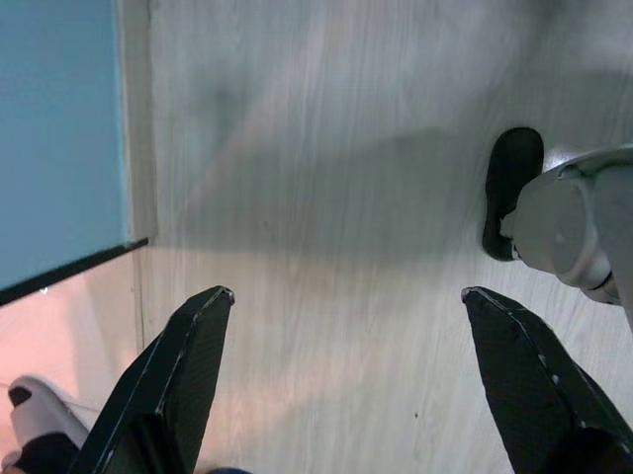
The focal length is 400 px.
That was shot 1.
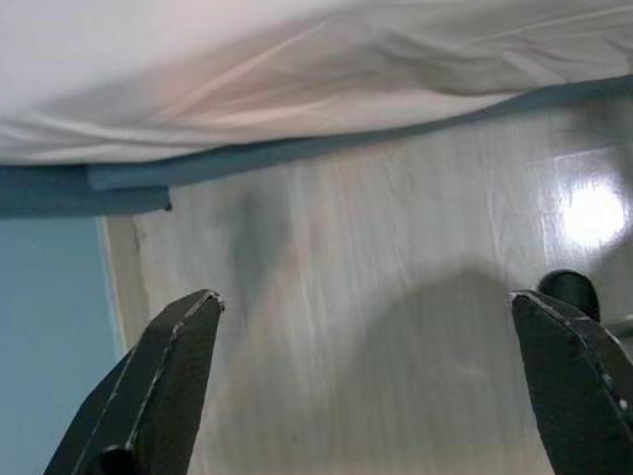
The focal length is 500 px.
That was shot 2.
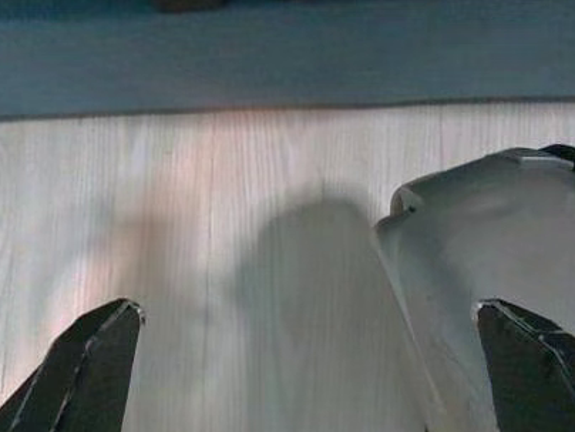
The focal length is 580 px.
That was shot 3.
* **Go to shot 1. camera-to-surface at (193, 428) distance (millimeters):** 79
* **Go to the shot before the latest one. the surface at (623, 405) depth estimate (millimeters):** 71
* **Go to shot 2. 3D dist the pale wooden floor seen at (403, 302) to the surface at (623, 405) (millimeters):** 628
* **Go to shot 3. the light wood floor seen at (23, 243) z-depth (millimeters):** 524
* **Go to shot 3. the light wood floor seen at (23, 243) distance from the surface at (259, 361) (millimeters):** 244
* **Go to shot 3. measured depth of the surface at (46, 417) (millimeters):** 73
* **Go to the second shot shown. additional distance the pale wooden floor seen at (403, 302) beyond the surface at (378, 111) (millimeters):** 284
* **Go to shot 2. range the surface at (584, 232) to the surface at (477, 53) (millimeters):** 399
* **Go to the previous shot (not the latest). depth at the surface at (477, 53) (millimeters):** 321
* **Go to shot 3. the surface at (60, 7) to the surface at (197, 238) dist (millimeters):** 229
